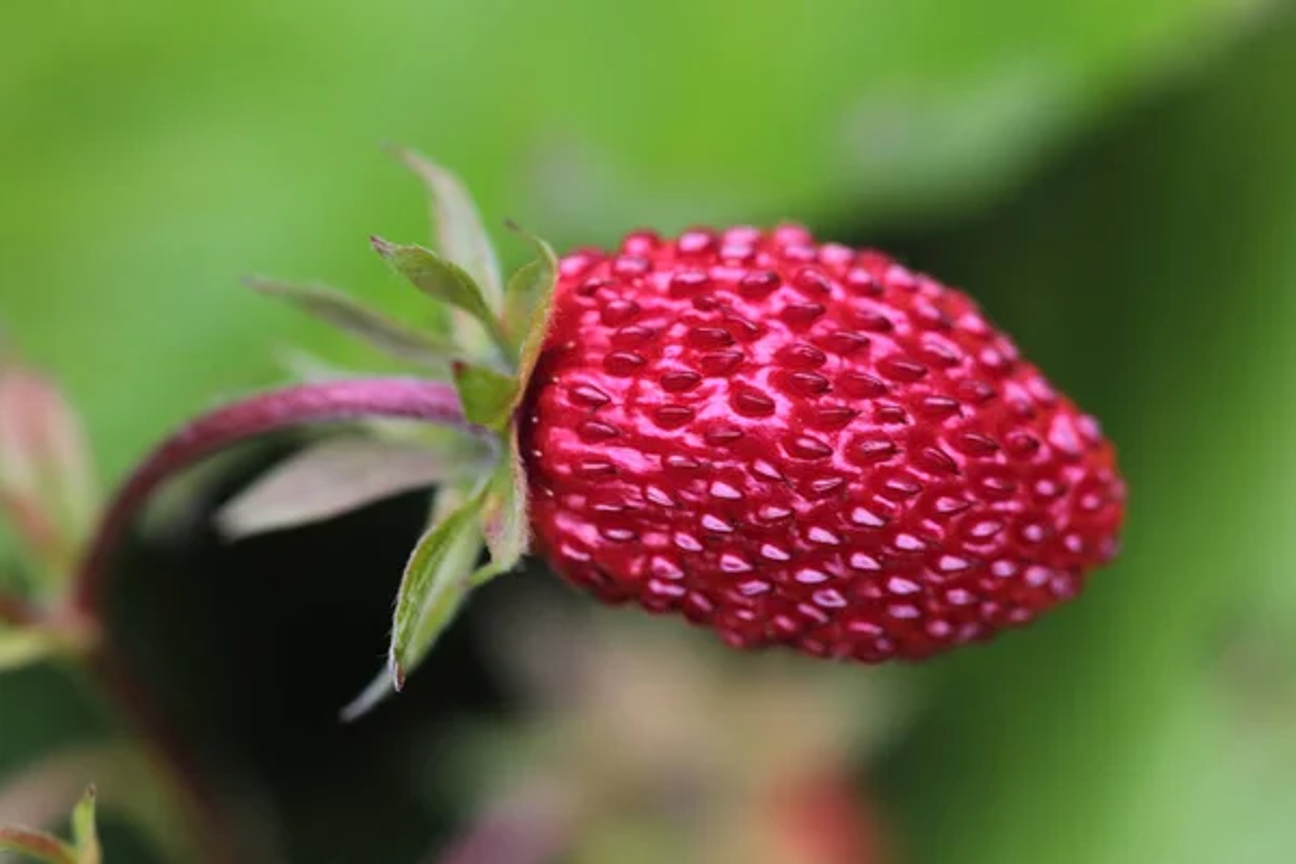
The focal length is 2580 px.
[request] Could you tell me the width of the strawberry stem at x=245, y=430?
[reply] A grasp on the strawberry stem at x=245, y=430 requires a jaw opening of about 0.1cm.
[request] The wild strawberry at x=694, y=446 length?
[reply] Judging from the image, the wild strawberry at x=694, y=446 is about 2.7cm long.
[request] i need the depth for the strawberry stem at x=245, y=430
[reply] The camera is separated from the strawberry stem at x=245, y=430 by 7.7cm.
[request] So how far is the strawberry stem at x=245, y=430 from the green sepal at x=335, y=482?
[reply] Between the strawberry stem at x=245, y=430 and the green sepal at x=335, y=482, the distance is 0.3cm.
[request] will need to grip the wild strawberry at x=694, y=446, how wide is it
[reply] To grasp the wild strawberry at x=694, y=446, the gripper must open about 1.1cm.
[request] Depth to the wild strawberry at x=694, y=446, please.
[reply] Judging by eye, the wild strawberry at x=694, y=446 is 7.3cm from the camera.
[request] Can you tell how far the strawberry calyx is from the camera?
[reply] Measured from the camera, the strawberry calyx is 7.3cm away.
